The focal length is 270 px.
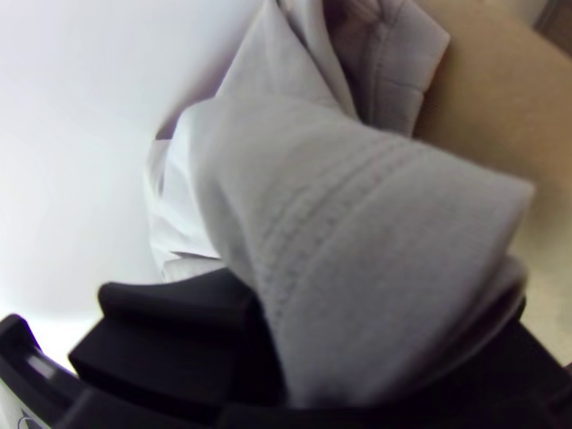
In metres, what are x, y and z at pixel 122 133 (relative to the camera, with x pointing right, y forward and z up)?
(-0.167, 0.232, 0.075)

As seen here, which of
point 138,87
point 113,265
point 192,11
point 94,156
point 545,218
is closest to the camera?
point 545,218

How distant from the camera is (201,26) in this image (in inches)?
7.30

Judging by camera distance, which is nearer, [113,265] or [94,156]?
[94,156]

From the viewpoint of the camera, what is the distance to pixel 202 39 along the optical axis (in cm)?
19.6

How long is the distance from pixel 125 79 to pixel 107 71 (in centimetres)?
2.0

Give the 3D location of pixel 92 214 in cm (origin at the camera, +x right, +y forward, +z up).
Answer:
(-25.2, 29.0, -0.9)

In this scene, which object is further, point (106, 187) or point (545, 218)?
point (106, 187)

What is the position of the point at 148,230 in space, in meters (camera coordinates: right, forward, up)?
(-0.200, 0.364, -0.028)

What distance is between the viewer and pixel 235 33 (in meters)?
0.20

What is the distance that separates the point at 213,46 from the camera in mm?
206

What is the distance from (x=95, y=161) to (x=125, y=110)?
0.07 metres

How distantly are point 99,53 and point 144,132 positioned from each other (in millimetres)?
98

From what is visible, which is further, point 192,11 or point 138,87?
point 138,87

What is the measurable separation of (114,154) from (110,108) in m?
0.06

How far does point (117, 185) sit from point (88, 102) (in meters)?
0.11

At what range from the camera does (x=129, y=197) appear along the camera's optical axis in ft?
0.99

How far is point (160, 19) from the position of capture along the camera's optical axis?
0.16 m

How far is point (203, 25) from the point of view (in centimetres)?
18.5

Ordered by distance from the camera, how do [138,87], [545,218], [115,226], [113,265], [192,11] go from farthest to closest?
1. [113,265]
2. [115,226]
3. [138,87]
4. [192,11]
5. [545,218]

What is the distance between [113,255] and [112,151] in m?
0.20

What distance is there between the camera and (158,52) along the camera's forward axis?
187 mm

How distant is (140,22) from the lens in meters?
0.16
